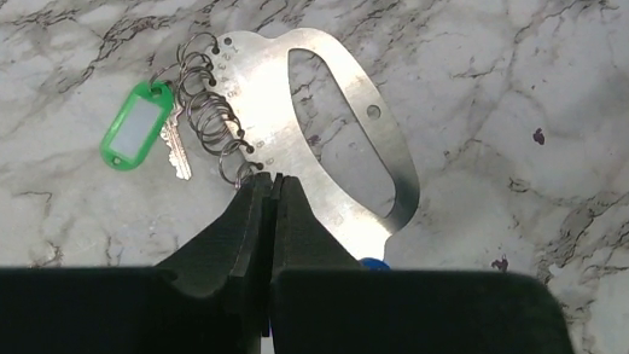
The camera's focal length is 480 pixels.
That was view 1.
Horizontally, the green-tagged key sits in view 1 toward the left.
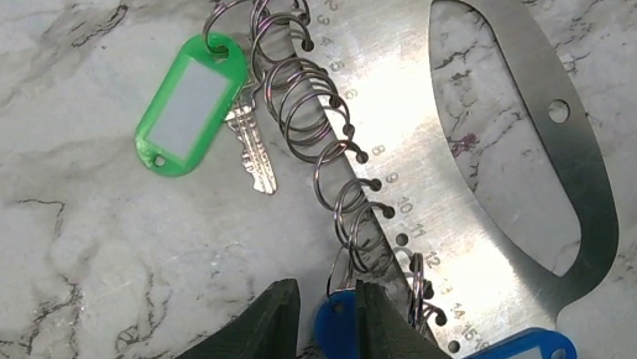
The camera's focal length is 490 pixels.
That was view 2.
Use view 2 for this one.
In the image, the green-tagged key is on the left.
